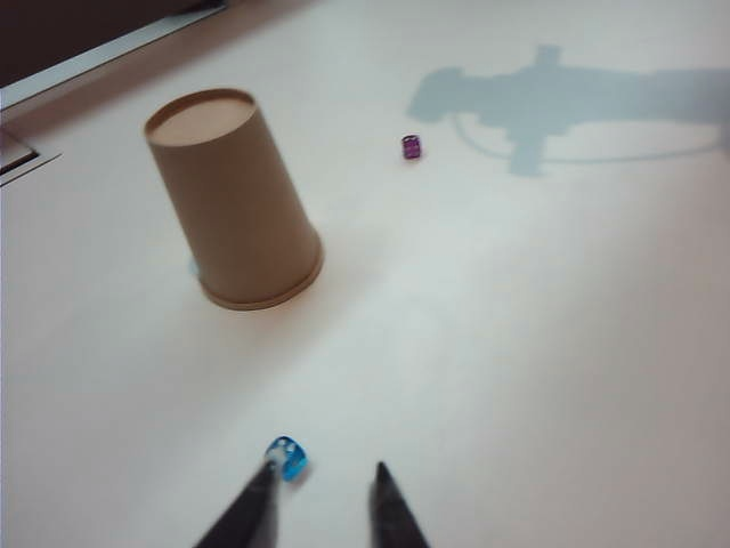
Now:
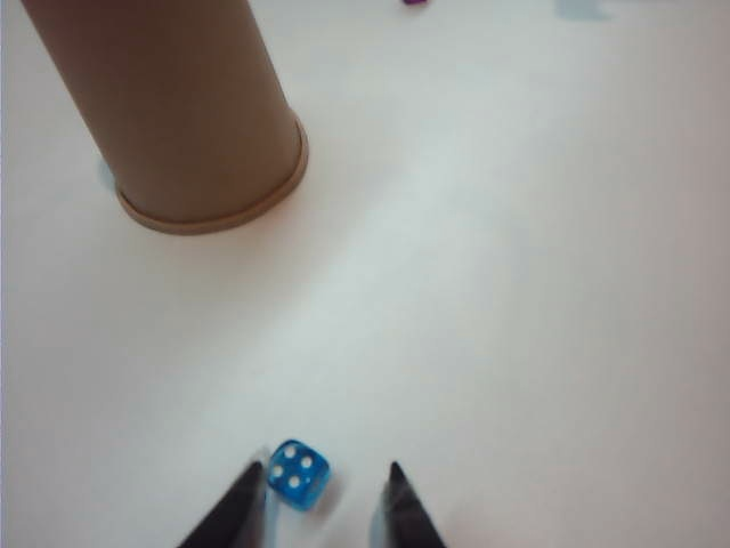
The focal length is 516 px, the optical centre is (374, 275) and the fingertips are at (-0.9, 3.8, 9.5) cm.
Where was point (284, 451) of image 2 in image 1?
[279, 441]
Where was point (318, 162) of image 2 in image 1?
[329, 267]
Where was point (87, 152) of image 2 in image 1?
[182, 251]
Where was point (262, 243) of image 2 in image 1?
[286, 319]
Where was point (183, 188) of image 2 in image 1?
[239, 281]
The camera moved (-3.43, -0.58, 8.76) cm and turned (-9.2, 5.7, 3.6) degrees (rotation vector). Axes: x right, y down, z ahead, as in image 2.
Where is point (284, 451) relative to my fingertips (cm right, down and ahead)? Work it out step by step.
In image 1: (279, 441)
Lens distortion: small
With the camera's turn undone = (279, 441) rotated by (9.2, -5.7, -3.6) degrees = (237, 363)
Parallax in y = 363 - 451 = -88 px
Pixels from centre = 363 - 275 = 88 px
Depth = (focal length * move down - pixels from centre * move ahead) / parallax = (516 * (-0.58) - 88 * 8.76) / (-88) = (-299.28 - 770.88) / (-88) = -1070.16 / (-88) = 12.2 cm
Right of the camera = (x - centre x) * depth / focal length = (284 - 374) * 12.2 / 516 = -2.1 cm
Down from the camera = (y - centre y) * depth / focal length = (451 - 275) * 12.2 / 516 = 4.2 cm
Offset = (right, down, depth) - fingertips = (-2.1, 4.2, 12.2) - (-0.9, 3.8, 9.5) = (-1.2, 0.4, 2.7) cm
If I closed now, would that point be between the fingertips? no
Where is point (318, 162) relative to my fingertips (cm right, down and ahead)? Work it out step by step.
In image 1: (329, 267)
Lens distortion: small
With the camera's turn undone = (329, 267) rotated by (9.2, -5.7, -3.6) degrees = (272, 187)
Parallax in x = 272 - 318 = -46 px
Pixels from centre = 272 - 374 = -102 px
Depth = (focal length * move right - pixels from centre * move ahead) / parallax = (516 * (-3.43) - (-102) * 8.76) / (-46) = (-1769.88 - (-893.52)) / (-46) = -876.36 / (-46) = 19.1 cm
Right of the camera = (x - centre x) * depth / focal length = (318 - 374) * 19.1 / 516 = -2.1 cm
Down from the camera = (y - centre y) * depth / focal length = (162 - 275) * 19.1 / 516 = -4.2 cm
Offset = (right, down, depth) - fingertips = (-2.1, -4.2, 19.1) - (-0.9, 3.8, 9.5) = (-1.2, -8.0, 9.6) cm
If I closed now, would that point be between the fingertips? no
